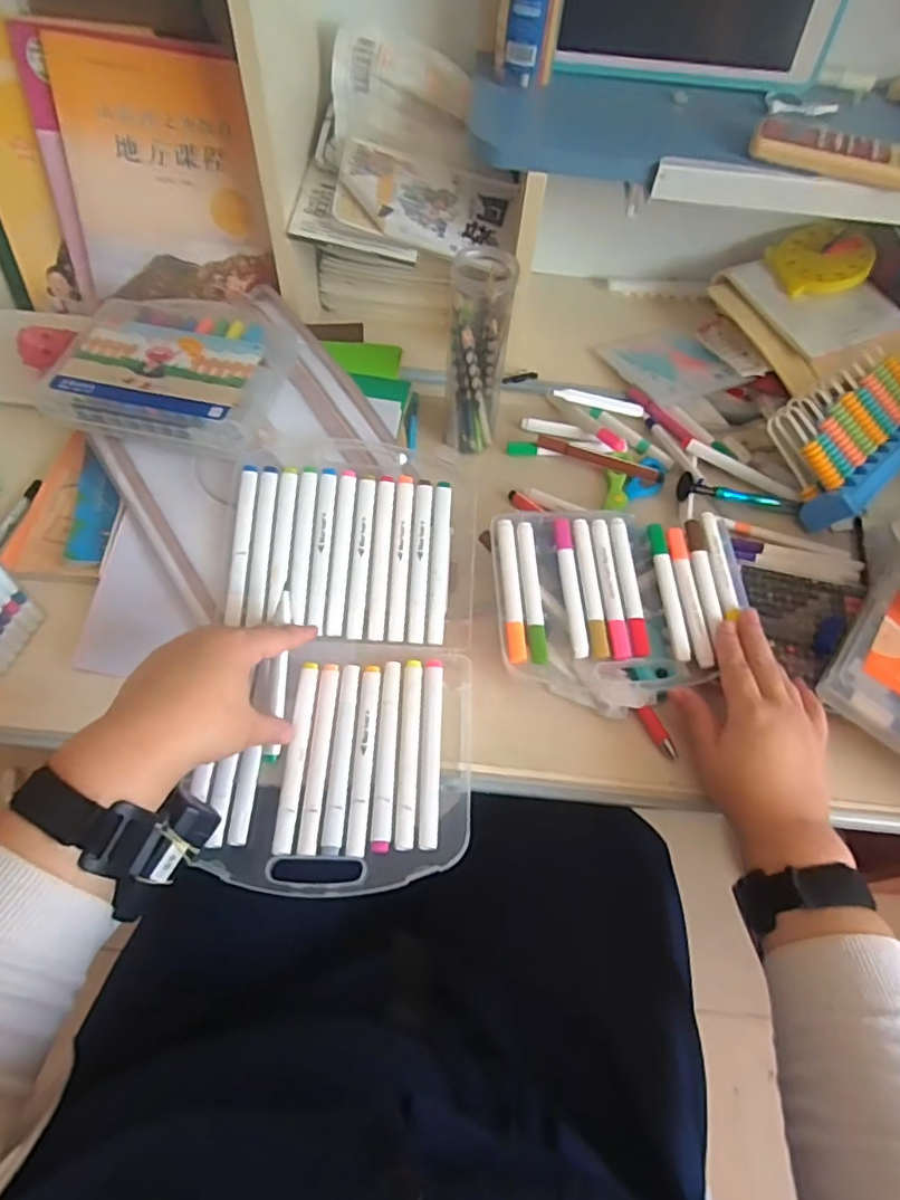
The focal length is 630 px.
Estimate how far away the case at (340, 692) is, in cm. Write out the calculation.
Endpoints: (331, 465), (328, 899)
True span ≈ 33.6 cm
Span in pixels = √((331 - 328)² + (899 - 465)²) = 434 px
Depth = focal length × true span / span in pixels = 630 × 33.6 / 434 = 48.8 cm
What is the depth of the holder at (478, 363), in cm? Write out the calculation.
Endpoints: (486, 245), (477, 454)
True span ≈ 18.7 cm
Span in pixels = √((486 - 477)² + (454 - 245)²) = 209 px
Depth = focal length × true span / span in pixels = 630 × 18.7 / 209 = 56.4 cm
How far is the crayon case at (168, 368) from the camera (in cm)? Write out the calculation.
Endpoints: (66, 348), (280, 388)
True span ≈ 19.1 cm
Span in pixels = √((280 - 66)² + (388 - 348)²) = 218 px
Depth = focal length × true span / span in pixels = 630 × 19.1 / 218 = 55.2 cm
